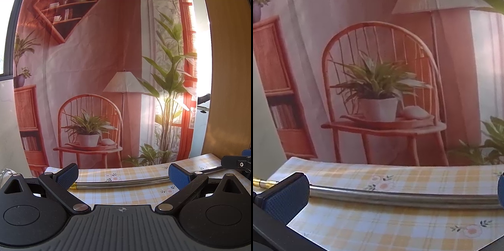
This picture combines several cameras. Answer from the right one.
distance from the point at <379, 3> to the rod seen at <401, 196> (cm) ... 56.1
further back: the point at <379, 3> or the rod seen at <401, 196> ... point at <379, 3>
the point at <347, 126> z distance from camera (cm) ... 105.7
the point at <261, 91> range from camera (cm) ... 135.5
